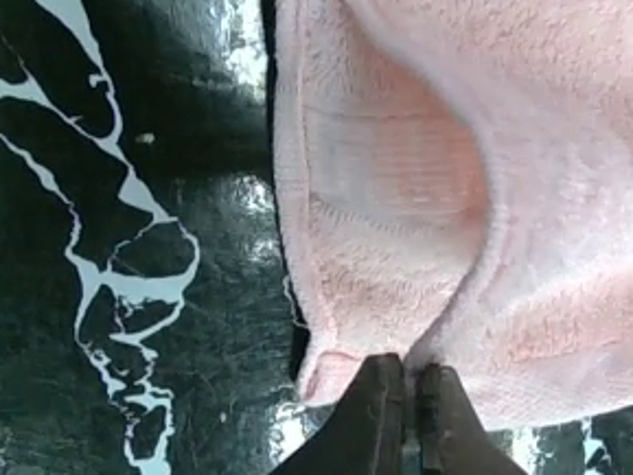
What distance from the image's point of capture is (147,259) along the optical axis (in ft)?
0.604

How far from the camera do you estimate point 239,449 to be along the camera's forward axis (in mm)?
214

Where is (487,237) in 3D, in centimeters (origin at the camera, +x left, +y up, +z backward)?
(-3.6, 0.0, -17.7)

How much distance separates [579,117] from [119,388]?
0.117 metres

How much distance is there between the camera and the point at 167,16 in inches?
6.42

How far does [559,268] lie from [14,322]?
0.376 ft

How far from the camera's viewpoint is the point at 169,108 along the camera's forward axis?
0.171 m

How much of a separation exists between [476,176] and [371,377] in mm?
68

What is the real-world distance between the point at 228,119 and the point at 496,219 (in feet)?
0.190

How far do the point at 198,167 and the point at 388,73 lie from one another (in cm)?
4.3

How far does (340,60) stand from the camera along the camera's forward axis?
17.0cm

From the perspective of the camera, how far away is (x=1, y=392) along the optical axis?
18.8 cm

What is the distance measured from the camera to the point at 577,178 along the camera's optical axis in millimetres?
176

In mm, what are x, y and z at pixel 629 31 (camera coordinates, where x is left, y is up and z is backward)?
(-65, 43, -173)

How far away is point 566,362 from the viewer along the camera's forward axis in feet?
0.638

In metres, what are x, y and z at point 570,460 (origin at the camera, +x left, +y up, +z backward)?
(-0.078, -0.069, -0.253)

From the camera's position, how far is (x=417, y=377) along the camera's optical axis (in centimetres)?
13.0

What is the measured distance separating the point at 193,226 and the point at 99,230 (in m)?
0.019
